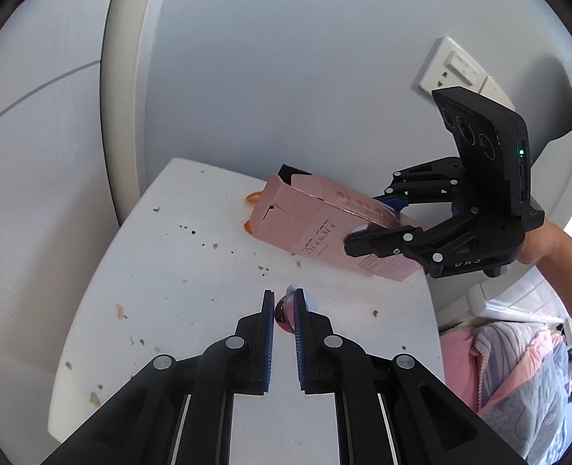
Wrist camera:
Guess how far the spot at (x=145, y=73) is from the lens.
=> approx. 20.4 cm
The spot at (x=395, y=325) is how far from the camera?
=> approx. 22.9 cm
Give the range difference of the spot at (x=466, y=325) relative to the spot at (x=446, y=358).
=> approx. 5.0 cm
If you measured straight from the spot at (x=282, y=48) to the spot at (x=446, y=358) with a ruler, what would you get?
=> approx. 47.0 cm
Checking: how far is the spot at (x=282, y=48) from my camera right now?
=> approx. 20.6 cm
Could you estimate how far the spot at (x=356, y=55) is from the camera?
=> approx. 20.2 cm
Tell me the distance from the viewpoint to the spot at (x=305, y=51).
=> approx. 20.7 cm
